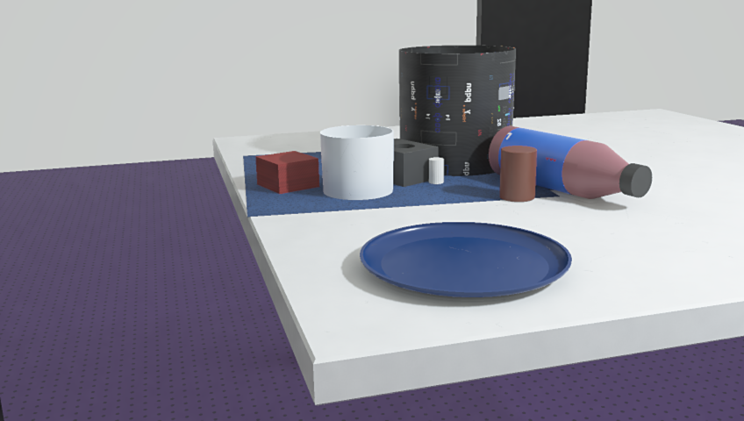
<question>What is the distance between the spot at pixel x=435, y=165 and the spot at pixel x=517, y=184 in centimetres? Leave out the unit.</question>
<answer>10.4</answer>
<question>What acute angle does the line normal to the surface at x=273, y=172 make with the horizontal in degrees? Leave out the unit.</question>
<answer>0</answer>
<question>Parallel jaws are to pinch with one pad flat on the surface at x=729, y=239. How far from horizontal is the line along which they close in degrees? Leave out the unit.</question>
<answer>90</answer>
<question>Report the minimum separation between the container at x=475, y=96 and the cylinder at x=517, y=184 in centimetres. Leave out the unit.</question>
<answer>8.1</answer>
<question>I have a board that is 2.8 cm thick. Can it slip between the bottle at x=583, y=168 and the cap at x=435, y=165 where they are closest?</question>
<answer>Yes.</answer>
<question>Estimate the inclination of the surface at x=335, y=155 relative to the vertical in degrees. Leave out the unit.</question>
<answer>1</answer>
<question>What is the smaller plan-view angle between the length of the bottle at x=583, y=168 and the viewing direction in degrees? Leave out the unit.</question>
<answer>33</answer>
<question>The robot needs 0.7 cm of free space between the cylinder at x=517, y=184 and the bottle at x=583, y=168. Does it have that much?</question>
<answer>Yes.</answer>
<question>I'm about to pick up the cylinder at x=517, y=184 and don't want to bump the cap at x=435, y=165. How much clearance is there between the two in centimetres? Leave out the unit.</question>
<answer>7.5</answer>
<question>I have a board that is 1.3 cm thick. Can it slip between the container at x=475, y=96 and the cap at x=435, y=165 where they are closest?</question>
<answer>Yes.</answer>
